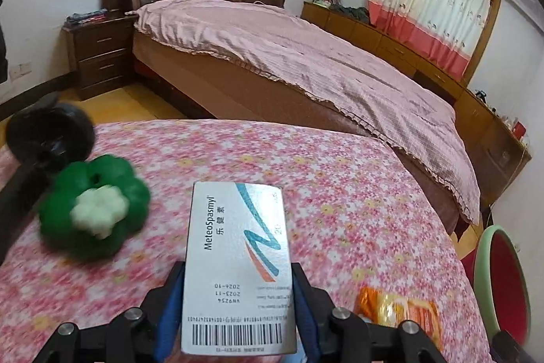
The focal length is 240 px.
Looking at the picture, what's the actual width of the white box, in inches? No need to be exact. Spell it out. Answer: two inches
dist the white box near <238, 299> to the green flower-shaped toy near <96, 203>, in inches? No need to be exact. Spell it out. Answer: four inches
